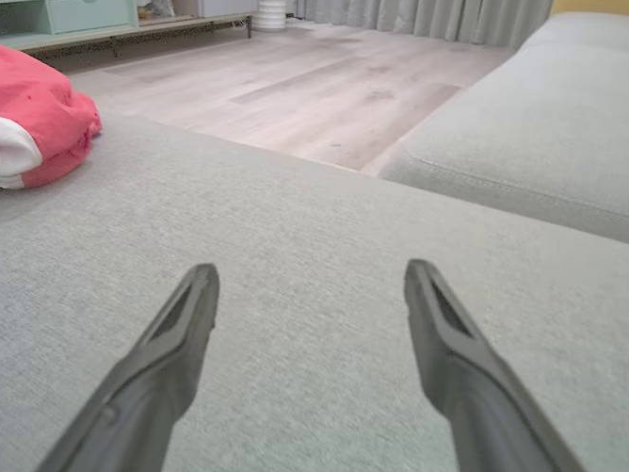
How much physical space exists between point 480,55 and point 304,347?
321.6 centimetres

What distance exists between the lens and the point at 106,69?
216.8 cm

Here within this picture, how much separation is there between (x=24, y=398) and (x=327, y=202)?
9.38 inches

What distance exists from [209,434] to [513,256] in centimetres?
22.6

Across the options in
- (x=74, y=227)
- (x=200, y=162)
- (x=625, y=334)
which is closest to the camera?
(x=625, y=334)

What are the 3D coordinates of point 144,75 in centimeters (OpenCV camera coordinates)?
(-77.7, -73.2, 210.0)

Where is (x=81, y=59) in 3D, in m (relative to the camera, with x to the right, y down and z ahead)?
(-1.169, -0.884, 2.289)

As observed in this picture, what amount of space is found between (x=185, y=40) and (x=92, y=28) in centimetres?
84.0

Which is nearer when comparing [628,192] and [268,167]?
[268,167]

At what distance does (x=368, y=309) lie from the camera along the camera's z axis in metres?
0.253

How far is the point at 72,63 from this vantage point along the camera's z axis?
2.213 m

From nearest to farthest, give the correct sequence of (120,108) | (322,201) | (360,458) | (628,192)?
(360,458) < (322,201) < (628,192) < (120,108)

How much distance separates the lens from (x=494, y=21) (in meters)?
3.269

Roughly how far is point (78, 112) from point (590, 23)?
2.050 metres

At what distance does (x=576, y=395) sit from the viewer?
0.690ft

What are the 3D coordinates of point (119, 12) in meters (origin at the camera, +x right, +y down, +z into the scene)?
(-0.911, -1.041, 2.130)

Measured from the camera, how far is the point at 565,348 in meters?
0.237

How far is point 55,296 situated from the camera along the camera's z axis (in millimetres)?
253

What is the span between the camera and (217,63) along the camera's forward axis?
237.2 cm

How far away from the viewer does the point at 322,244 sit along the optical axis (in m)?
0.307

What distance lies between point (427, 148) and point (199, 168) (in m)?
0.317

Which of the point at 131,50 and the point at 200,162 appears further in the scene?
the point at 131,50
